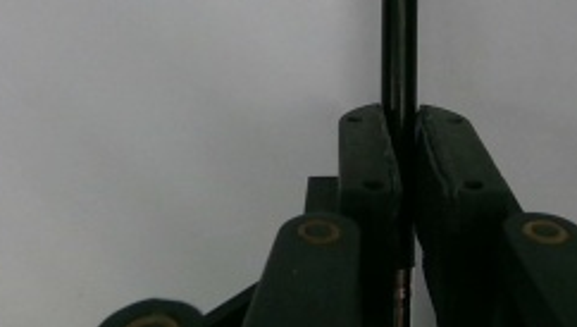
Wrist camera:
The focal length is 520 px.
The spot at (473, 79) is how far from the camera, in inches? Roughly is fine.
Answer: 5 in
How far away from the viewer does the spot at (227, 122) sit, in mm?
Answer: 126 mm
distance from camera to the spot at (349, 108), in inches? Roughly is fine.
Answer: 5 in
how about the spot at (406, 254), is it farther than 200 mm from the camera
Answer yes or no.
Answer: no
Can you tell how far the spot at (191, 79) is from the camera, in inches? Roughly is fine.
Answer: 5 in
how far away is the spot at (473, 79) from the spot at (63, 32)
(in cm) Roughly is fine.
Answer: 10 cm
